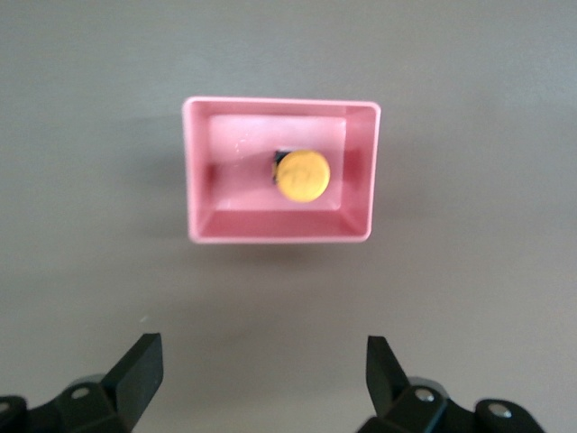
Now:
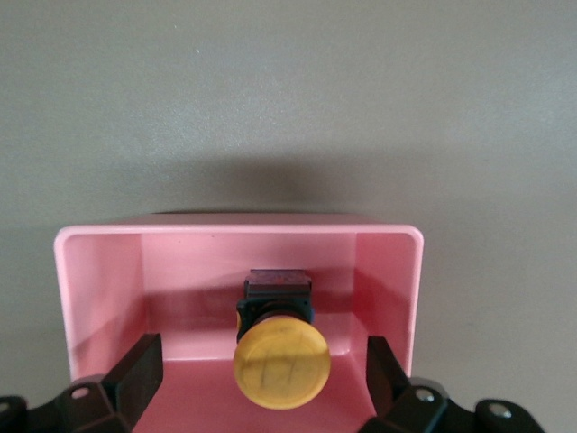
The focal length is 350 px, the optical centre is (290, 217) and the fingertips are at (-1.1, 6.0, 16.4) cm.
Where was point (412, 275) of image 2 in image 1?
[374, 135]
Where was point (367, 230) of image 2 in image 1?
[350, 104]
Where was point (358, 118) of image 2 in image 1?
[347, 50]
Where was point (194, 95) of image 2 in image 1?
[243, 32]
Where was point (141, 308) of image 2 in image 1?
[209, 171]
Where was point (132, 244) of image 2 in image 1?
[207, 126]
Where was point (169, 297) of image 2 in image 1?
[226, 166]
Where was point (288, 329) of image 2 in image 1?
[306, 155]
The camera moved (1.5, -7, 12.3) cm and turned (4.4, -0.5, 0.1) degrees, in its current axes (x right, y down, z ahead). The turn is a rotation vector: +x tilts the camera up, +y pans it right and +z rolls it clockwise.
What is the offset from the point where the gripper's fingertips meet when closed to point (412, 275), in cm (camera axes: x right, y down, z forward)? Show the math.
In image 1: (374, 135)
Lens distortion: small
With the camera's turn undone = (374, 135) rotated by (-4.4, 0.5, -0.1) degrees = (376, 163)
Disparity in y = 163 − 275 = -112 px
Pixels from centre = 163 − 217 = -54 px
Depth = (focal length × move down − pixels from centre × move ahead) ÷ disparity = (350 × (-7) − (-54) × 12.3) ÷ (-112) = (-2450 − (-664.2)) ÷ (-112) = -1785.8 ÷ (-112) = 15.9 cm
Right of the camera = (x − centre x) × depth ÷ focal length = (412 − 290) × 15.9 ÷ 350 = 5.5 cm
Down from the camera = (y − centre y) × depth ÷ focal length = (275 − 217) × 15.9 ÷ 350 = 2.6 cm
Offset = (right, down, depth) − fingertips = (5.5, 2.6, 15.9) − (-1.1, 6.0, 16.4) = (6.6, -3.4, -0.5) cm
Between the fingers? no
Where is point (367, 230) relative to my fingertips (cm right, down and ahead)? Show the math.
In image 1: (350, 104)
Lens distortion: small
With the camera's turn undone = (350, 104) rotated by (-4.4, 0.5, -0.1) degrees = (352, 133)
Disparity in y = 133 − 230 = -97 px
Pixels from centre = 133 − 217 = -84 px
Depth = (focal length × move down − pixels from centre × move ahead) ÷ disparity = (350 × (-7) − (-84) × 12.3) ÷ (-97) = (-2450 − (-1033.2)) ÷ (-97) = -1416.8 ÷ (-97) = 14.6 cm
Right of the camera = (x − centre x) × depth ÷ focal length = (367 − 290) × 14.6 ÷ 350 = 3.2 cm
Down from the camera = (y − centre y) × depth ÷ focal length = (230 − 217) × 14.6 ÷ 350 = 0.5 cm
Offset = (right, down, depth) − fingertips = (3.2, 0.5, 14.6) − (-1.1, 6.0, 16.4) = (4.3, -5.5, -1.8) cm
Between the fingers? no
